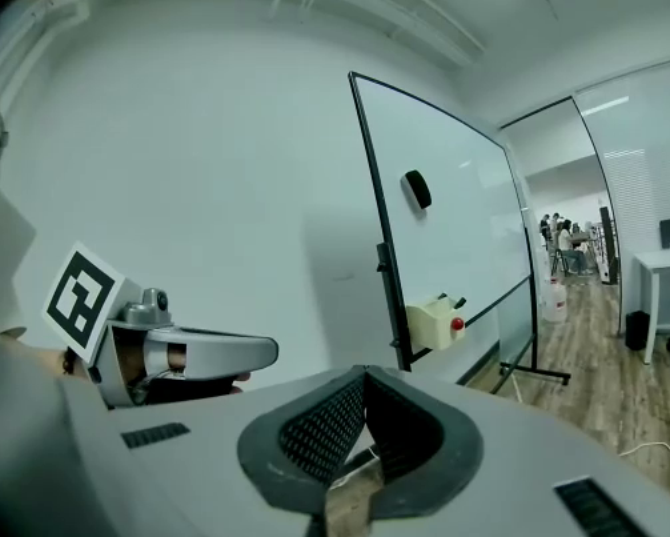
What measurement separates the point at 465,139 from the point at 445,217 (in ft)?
1.750

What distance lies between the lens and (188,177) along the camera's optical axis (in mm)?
716

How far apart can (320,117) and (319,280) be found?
0.891 m

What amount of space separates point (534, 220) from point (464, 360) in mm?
1930

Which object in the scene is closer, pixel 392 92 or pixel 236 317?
pixel 392 92

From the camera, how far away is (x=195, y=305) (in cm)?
70.6

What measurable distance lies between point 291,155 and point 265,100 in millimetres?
366

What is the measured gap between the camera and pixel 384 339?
3.373ft

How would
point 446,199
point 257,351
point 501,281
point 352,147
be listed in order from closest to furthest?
point 257,351 < point 446,199 < point 501,281 < point 352,147

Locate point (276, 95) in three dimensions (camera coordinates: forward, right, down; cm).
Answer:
(87.7, -34.5, -92.4)

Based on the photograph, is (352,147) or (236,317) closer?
(236,317)

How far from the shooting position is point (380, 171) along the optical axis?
499mm

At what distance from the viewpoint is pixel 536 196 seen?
5.331 ft

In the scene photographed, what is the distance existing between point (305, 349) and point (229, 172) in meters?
0.833

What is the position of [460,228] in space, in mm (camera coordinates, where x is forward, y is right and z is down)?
(626, 445, -144)

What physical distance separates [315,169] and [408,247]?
0.673m

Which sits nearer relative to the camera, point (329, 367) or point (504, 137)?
point (329, 367)

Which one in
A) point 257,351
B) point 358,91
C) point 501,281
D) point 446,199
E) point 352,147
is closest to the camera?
point 257,351

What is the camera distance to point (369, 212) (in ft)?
3.429

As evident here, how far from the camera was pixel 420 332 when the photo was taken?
1.494ft

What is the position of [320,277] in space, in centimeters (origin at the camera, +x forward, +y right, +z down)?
(91.2, -6.7, 4.2)

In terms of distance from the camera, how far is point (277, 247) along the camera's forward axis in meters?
0.848

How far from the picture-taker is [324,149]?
963mm
